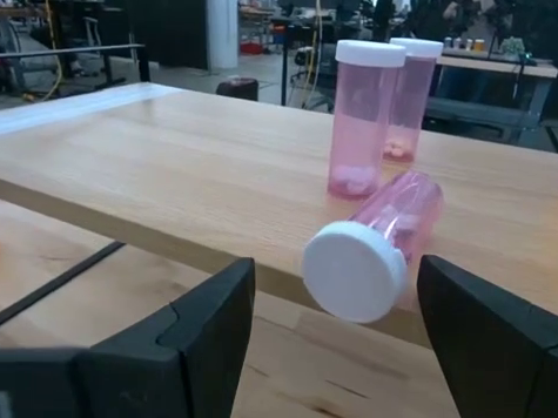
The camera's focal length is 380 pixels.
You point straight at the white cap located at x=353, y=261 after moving 0.2 cm right and 1.2 cm up.
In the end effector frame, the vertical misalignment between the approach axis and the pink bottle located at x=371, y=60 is 5.8 cm up.
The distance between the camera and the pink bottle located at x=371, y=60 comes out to 14.0 cm.
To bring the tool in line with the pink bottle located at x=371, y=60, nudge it right.
